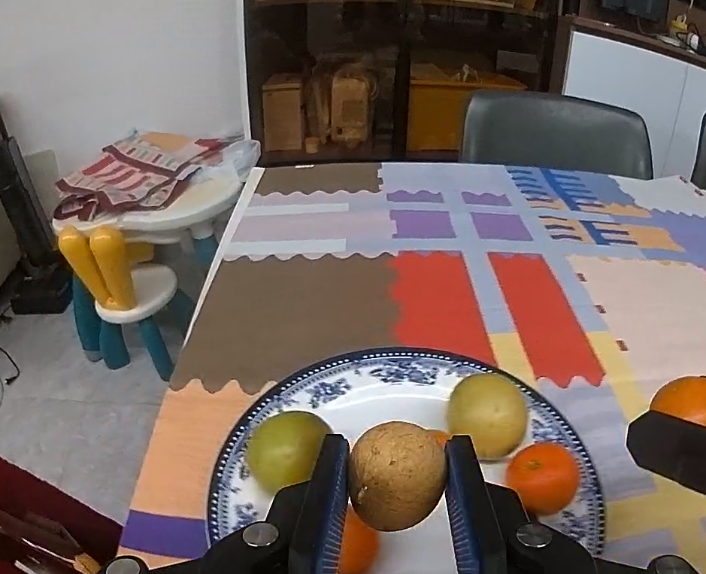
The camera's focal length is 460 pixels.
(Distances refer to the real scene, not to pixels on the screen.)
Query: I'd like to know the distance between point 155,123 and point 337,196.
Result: approx. 126.4 cm
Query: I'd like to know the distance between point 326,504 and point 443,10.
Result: approx. 139.6 cm
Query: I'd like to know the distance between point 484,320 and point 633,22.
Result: approx. 154.8 cm
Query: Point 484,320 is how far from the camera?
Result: approx. 36.2 cm
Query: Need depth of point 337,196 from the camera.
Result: approx. 55.5 cm
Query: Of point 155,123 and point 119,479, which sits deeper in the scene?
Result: point 155,123
